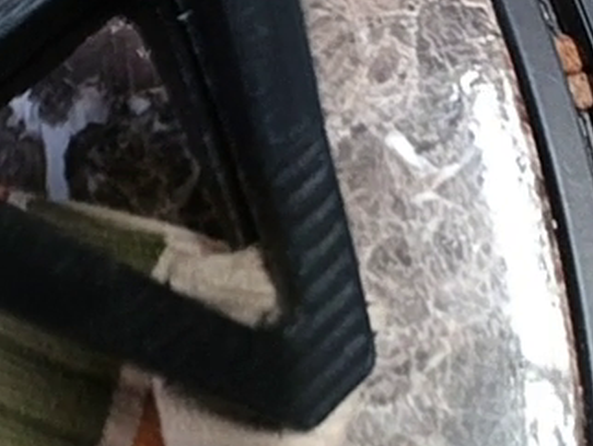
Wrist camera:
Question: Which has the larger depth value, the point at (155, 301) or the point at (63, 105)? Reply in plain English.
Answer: In terms of distance to the camera, between the point at (155, 301) and the point at (63, 105) the larger belongs to the point at (63, 105).

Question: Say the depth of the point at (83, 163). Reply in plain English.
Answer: Along the camera's viewing axis, the point at (83, 163) is 130 millimeters out.

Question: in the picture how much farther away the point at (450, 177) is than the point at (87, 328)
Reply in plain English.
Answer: From the camera, the point at (450, 177) is more distant than the point at (87, 328) by 57 millimeters.

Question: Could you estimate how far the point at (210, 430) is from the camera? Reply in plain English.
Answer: The depth of the point at (210, 430) is 79 millimeters.

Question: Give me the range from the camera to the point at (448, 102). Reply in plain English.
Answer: From where the picture was taken, the point at (448, 102) is about 124 millimeters away.

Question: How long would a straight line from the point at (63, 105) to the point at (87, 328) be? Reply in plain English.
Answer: In the real scene, the point at (63, 105) and the point at (87, 328) are separated by 87 millimeters, point to point.

